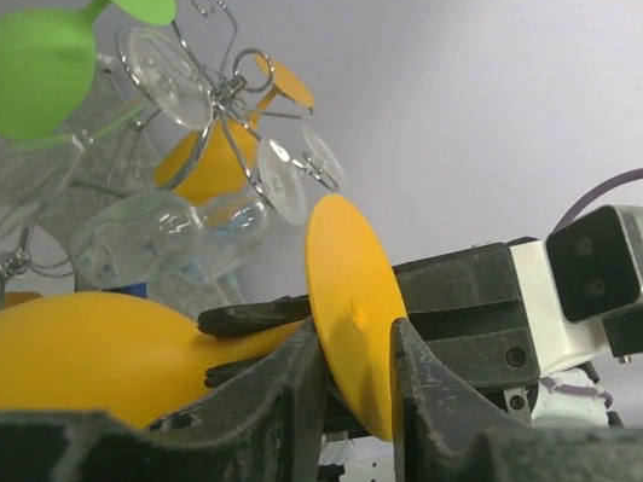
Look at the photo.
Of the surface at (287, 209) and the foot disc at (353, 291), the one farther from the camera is the surface at (287, 209).
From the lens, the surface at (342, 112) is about 82.6 cm away.
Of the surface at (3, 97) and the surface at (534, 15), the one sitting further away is the surface at (534, 15).
